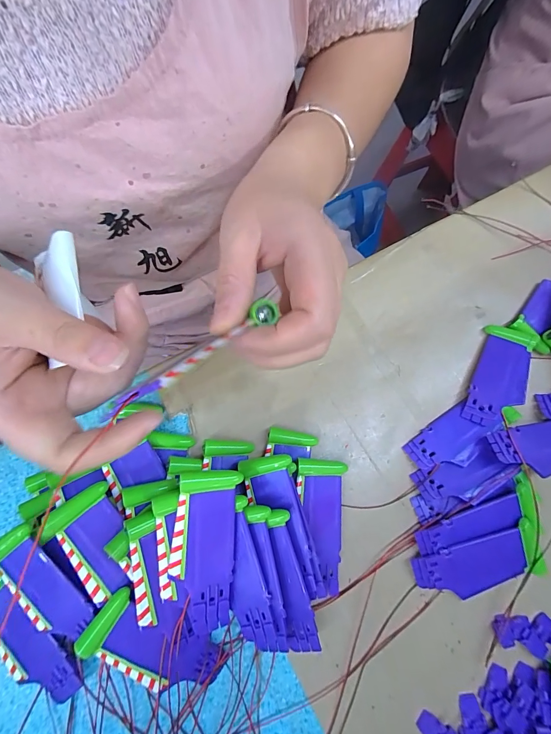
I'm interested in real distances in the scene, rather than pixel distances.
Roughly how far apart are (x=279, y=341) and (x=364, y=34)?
10.15 inches

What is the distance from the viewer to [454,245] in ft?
1.047

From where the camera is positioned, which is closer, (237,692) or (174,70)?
(174,70)

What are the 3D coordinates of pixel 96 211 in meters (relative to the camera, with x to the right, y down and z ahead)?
(-0.107, -0.093, 0.203)

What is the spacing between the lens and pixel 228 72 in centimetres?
17.0

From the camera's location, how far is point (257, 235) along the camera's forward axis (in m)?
0.164

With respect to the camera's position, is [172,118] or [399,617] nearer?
[172,118]

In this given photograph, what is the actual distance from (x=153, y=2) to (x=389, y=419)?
0.918 feet

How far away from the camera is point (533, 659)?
0.228 metres

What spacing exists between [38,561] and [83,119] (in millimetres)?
250

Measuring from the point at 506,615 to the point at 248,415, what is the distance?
0.227m

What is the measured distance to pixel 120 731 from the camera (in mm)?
211

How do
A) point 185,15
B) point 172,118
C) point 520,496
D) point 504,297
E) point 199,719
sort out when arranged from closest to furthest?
point 185,15 → point 172,118 → point 199,719 → point 520,496 → point 504,297

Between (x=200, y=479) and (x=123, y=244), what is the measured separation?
172 millimetres

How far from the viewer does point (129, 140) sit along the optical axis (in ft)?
0.582

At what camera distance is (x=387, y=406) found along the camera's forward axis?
0.274m

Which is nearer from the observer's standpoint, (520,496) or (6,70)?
(6,70)

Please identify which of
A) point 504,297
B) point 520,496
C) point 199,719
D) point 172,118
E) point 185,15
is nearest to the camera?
point 185,15

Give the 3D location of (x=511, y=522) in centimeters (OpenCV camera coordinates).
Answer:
(16.9, 11.1, 24.2)

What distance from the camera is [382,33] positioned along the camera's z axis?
0.251 meters

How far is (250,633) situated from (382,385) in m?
0.196

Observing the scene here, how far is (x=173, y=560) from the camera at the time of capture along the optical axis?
201 mm

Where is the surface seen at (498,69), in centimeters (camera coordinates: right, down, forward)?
(37.3, -49.7, 56.4)
